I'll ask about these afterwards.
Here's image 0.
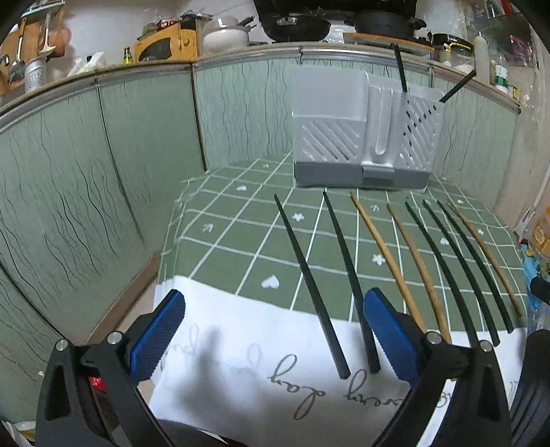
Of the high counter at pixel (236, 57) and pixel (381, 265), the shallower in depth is pixel (381, 265).
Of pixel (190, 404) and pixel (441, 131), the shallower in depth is pixel (190, 404).
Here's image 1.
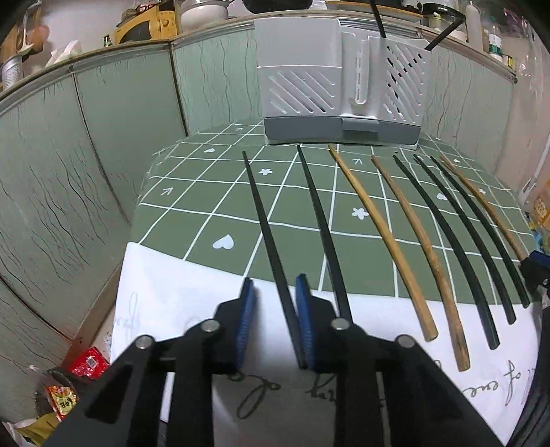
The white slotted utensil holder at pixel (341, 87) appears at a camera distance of 9 inches.
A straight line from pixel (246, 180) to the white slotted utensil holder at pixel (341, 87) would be 7 inches long.
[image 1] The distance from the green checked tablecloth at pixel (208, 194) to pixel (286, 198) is 3 inches.
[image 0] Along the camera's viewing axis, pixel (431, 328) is 5 inches out.
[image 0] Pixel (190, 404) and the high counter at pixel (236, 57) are 36 inches apart.
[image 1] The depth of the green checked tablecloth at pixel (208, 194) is 8 inches.
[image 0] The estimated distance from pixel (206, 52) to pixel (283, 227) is 34 inches.
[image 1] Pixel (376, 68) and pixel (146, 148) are 30 inches apart.
